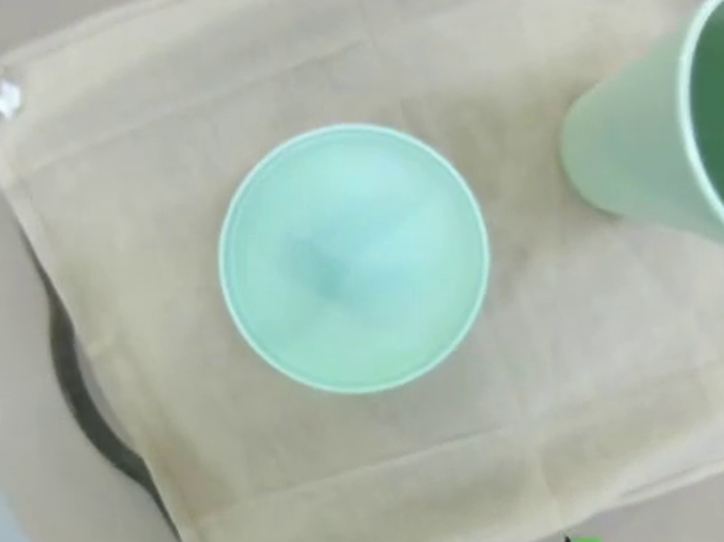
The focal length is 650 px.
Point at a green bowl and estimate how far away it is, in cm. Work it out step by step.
Pixel: (355, 259)
Opposite edges: (353, 125), (353, 393)
Apparent span = 393 − 125 = 268 px
Real span ≈ 11.8 cm
Distance = focal length × real span / apparent span = 650 × 11.8 / 268 = 28.6 cm
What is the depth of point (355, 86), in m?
0.295
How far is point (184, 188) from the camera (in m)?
0.304
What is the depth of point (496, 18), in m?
0.288
